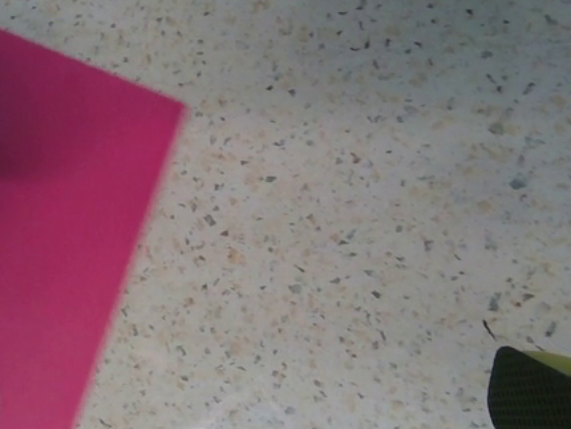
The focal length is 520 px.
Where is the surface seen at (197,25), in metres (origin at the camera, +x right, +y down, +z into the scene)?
(-0.033, -0.071, 0.190)

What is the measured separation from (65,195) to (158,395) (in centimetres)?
9.1

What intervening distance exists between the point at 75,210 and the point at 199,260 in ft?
0.205

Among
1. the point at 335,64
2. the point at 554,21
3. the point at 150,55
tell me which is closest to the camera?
the point at 554,21

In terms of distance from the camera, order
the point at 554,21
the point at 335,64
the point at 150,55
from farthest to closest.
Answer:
the point at 150,55 → the point at 335,64 → the point at 554,21

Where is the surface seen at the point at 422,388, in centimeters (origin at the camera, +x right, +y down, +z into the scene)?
(4.3, 5.5, 17.3)

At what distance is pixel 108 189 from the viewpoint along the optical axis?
8.16 inches

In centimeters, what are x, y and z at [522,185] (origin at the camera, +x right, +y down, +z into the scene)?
(7.0, -0.9, 16.0)

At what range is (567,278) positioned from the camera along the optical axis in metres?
0.158

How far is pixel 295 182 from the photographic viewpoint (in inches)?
7.17

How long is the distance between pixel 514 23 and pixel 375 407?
0.419 ft

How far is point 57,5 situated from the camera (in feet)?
0.692

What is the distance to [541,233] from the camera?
15.9 cm

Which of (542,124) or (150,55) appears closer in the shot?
(542,124)

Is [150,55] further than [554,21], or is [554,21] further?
[150,55]

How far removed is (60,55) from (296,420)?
0.572ft

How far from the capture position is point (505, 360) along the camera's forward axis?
9.5 cm

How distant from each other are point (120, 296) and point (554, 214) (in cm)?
15.7

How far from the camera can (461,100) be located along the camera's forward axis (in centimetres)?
16.4

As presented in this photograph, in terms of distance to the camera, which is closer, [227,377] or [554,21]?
[554,21]

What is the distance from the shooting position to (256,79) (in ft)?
0.605

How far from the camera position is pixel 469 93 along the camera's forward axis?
163mm

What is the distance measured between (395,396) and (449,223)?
2.31 inches
